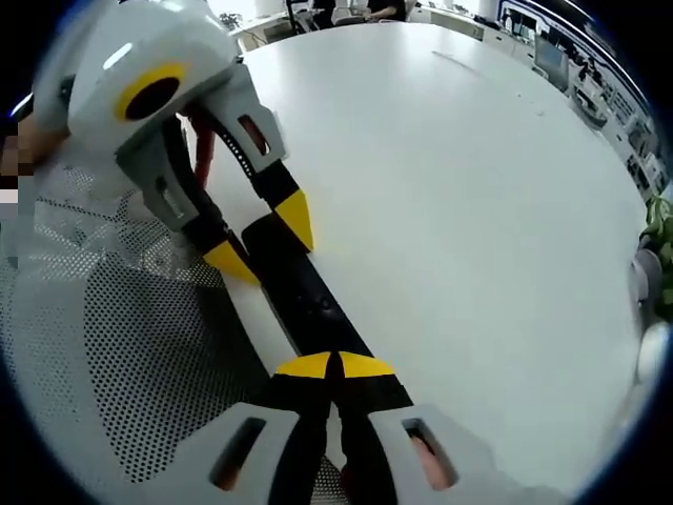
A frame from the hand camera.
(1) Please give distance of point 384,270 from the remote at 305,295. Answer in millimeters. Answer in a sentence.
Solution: A string stretched from point 384,270 to the remote at 305,295 would measure 58mm.
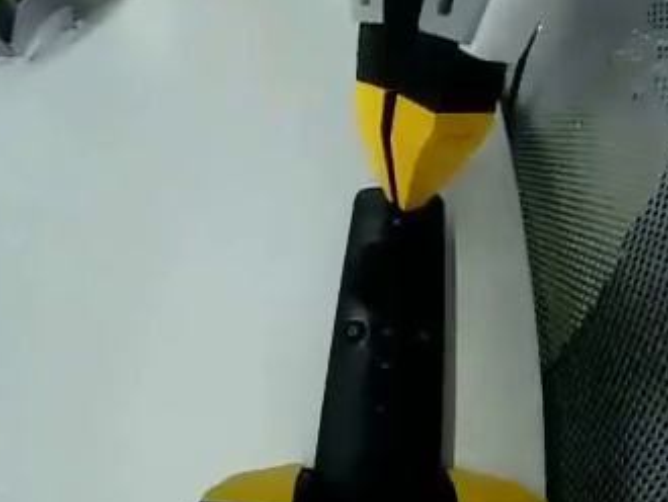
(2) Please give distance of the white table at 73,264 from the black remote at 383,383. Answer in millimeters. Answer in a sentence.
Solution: A string stretched from the white table at 73,264 to the black remote at 383,383 would measure 163mm.
